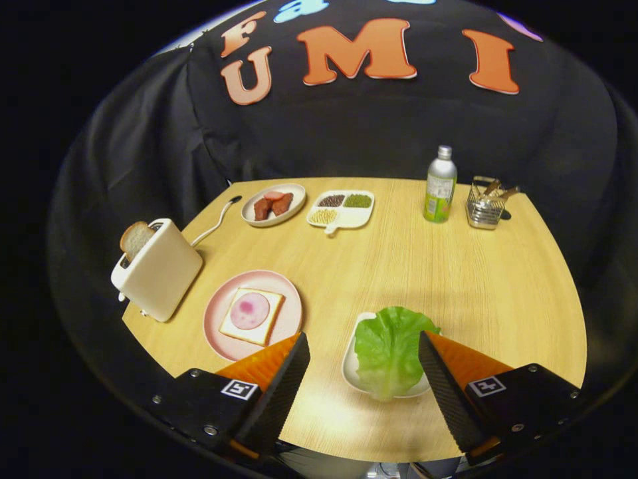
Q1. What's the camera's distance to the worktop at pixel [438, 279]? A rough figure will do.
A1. Approx. 0.34 meters

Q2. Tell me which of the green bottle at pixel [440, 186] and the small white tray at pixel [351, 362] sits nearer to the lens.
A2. The small white tray

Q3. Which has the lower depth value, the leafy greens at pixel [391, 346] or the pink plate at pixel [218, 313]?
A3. The leafy greens

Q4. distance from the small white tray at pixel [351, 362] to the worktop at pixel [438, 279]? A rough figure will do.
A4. Approx. 0.22 meters

